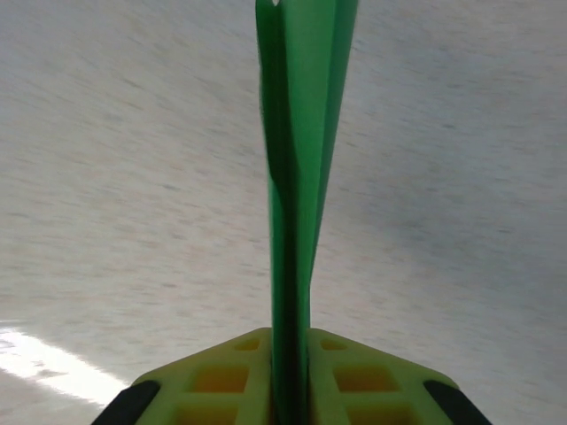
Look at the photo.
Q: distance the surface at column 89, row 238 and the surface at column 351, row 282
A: about 8.0 inches
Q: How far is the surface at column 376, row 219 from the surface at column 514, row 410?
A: about 7.5 inches
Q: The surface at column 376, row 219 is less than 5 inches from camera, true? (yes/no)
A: no
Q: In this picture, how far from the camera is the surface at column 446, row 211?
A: about 11.6 inches
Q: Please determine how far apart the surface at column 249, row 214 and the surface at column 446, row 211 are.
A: about 6.6 inches
